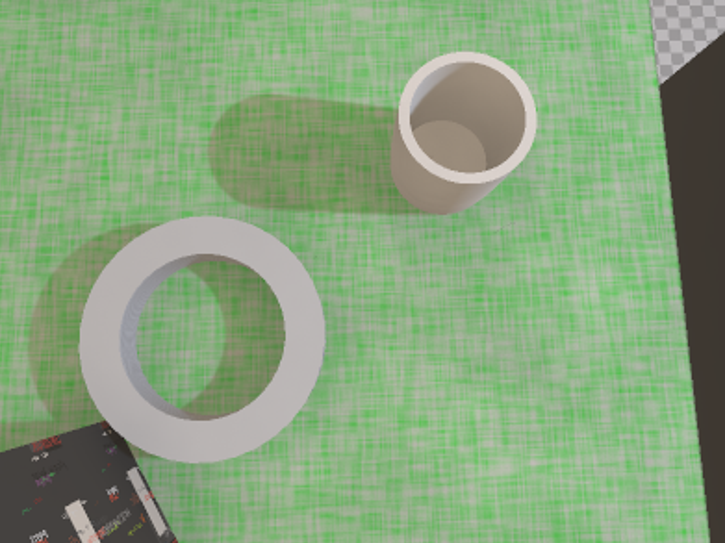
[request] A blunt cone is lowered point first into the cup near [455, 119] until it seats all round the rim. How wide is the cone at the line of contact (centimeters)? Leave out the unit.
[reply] 4.9
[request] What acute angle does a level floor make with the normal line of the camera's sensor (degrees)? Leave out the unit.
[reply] 83
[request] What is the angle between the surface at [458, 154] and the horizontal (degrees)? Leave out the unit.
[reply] 0
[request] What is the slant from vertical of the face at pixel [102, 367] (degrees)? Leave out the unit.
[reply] 90
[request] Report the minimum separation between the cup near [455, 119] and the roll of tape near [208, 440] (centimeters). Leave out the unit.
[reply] 6.2
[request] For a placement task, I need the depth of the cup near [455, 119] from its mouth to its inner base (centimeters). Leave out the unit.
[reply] 6.4
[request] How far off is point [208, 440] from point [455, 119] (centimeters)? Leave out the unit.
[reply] 19.7
